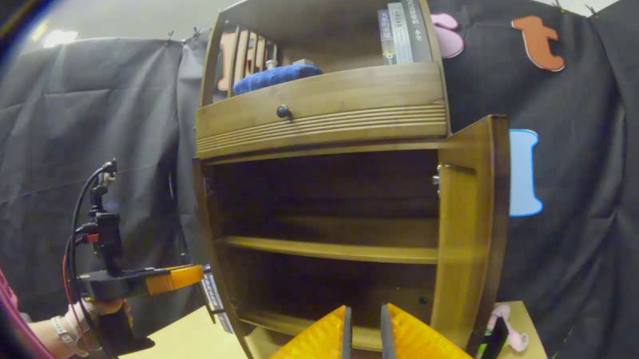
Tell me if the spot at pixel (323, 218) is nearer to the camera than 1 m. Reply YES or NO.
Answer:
YES.
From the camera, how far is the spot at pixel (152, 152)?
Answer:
About 0.750 m.
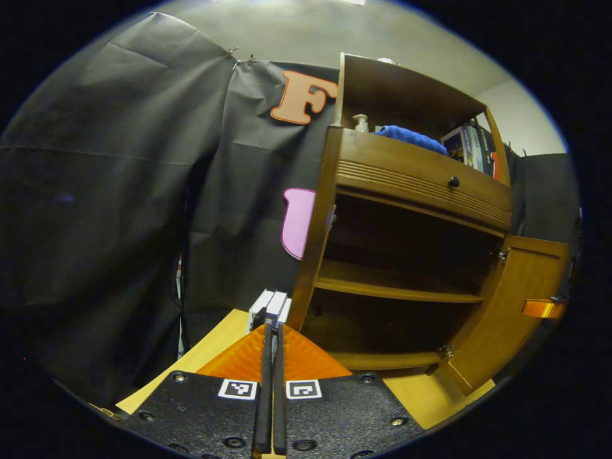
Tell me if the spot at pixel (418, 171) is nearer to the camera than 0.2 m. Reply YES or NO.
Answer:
NO.
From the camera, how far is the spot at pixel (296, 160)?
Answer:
About 0.732 m.
